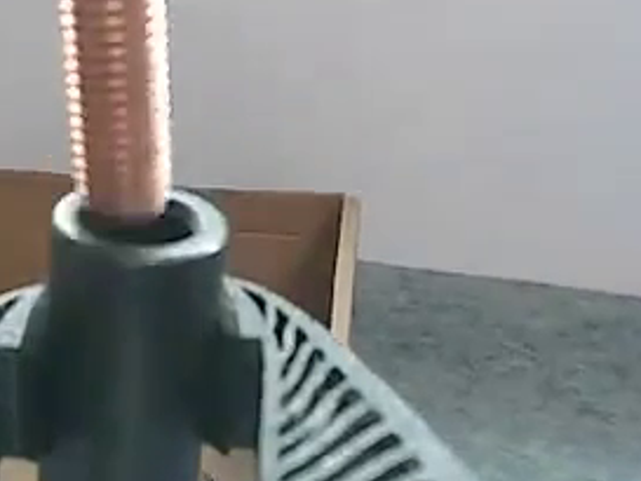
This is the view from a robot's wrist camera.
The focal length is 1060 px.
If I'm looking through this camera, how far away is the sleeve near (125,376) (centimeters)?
10.6 centimeters
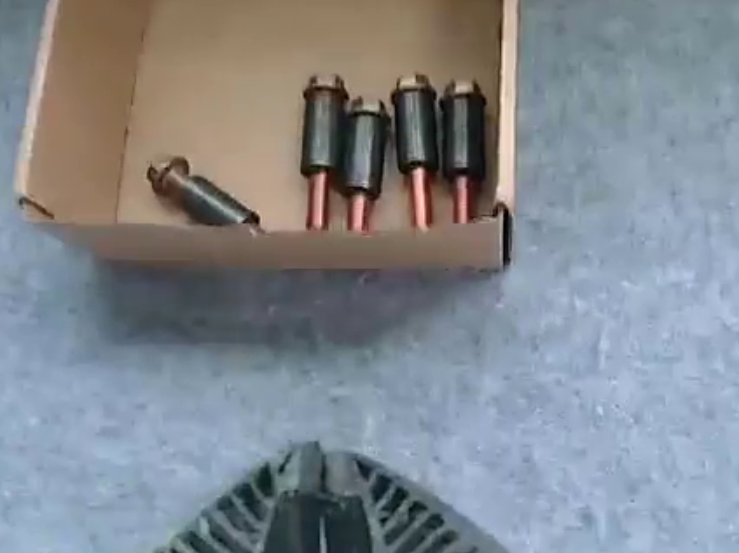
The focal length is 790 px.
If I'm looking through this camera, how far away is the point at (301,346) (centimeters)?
33.4 centimeters
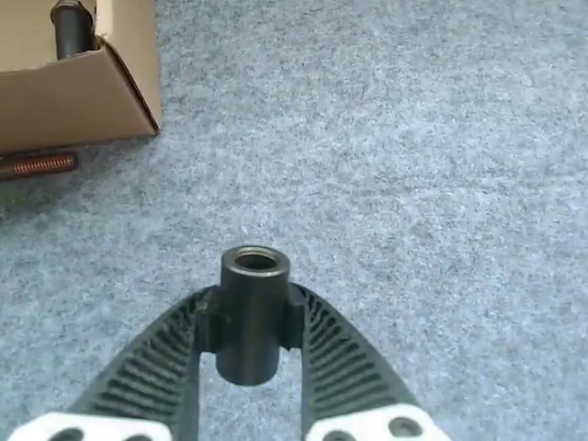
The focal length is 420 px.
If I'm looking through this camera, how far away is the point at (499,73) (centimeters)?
22.6 centimeters
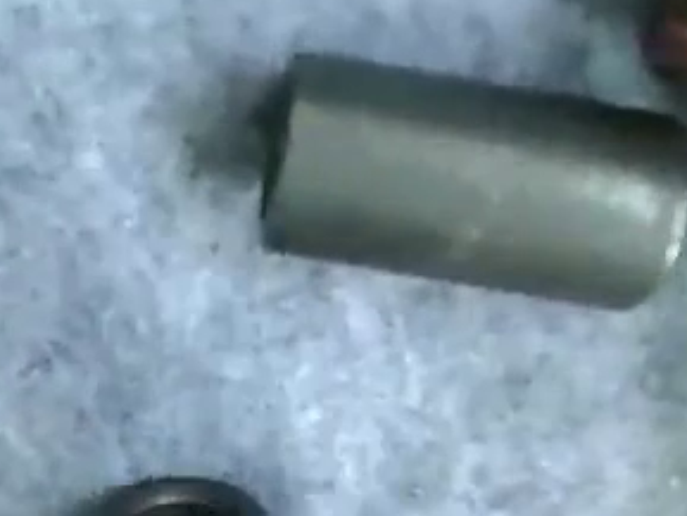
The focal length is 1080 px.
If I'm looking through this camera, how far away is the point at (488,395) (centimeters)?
11.9 centimeters
